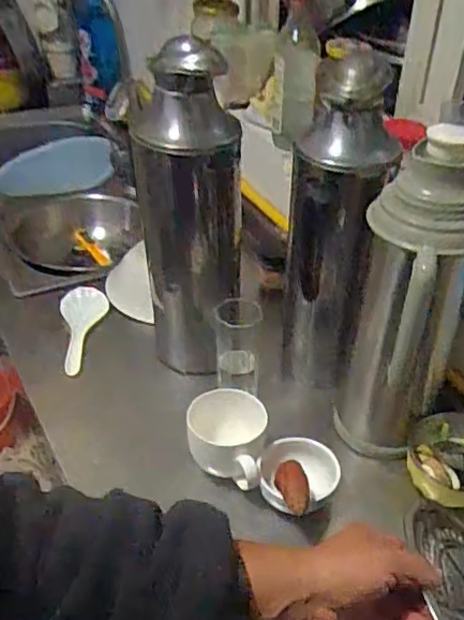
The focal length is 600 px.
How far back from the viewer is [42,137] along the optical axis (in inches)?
63.51

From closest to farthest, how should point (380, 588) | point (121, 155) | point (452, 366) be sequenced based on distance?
point (380, 588) < point (452, 366) < point (121, 155)

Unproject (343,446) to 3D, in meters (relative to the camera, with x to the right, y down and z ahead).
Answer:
(0.146, 0.178, 0.765)

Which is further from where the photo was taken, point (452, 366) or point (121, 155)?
point (121, 155)

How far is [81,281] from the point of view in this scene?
42.93 inches

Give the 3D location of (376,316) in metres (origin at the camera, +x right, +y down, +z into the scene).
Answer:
(0.174, 0.012, 0.731)

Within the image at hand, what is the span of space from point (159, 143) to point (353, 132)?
20.7cm

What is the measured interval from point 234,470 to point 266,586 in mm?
330

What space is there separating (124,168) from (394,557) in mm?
1202

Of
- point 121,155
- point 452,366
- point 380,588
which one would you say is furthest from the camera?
point 121,155

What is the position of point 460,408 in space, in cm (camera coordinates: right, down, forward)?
(28.3, 12.0, 71.9)

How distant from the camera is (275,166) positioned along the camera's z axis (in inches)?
45.68

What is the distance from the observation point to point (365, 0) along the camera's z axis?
3.944ft

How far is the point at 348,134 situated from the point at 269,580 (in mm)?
508

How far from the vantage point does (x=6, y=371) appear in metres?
1.85

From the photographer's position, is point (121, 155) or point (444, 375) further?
point (121, 155)

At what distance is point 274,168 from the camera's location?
1168 millimetres

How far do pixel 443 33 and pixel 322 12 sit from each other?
1.000 feet

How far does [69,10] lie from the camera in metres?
1.48

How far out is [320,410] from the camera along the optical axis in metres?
0.85

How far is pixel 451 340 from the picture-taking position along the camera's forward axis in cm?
68.6

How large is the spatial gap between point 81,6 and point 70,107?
0.638ft
